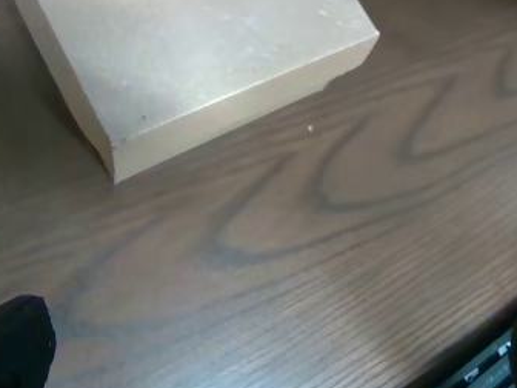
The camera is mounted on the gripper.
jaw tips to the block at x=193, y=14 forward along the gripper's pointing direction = 24.5 cm
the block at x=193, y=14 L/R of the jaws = Left
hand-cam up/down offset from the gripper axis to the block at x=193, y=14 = Up by 1.0 cm
